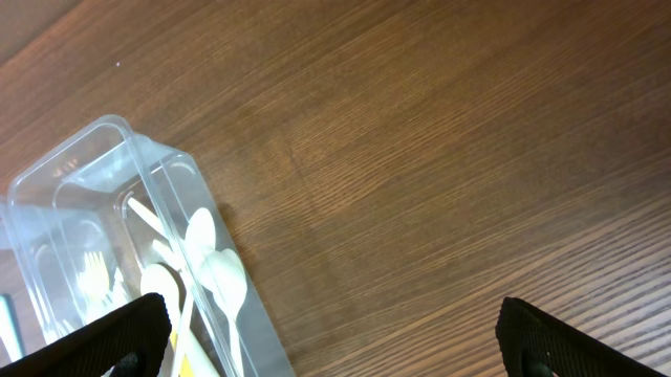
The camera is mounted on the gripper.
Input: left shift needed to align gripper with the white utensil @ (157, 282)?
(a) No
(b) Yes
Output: (b)
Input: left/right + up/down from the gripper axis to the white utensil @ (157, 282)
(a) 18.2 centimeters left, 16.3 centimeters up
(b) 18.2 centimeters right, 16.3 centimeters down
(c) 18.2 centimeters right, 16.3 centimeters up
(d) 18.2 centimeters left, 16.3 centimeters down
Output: (d)
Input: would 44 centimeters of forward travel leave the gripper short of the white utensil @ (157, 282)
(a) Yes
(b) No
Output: (b)
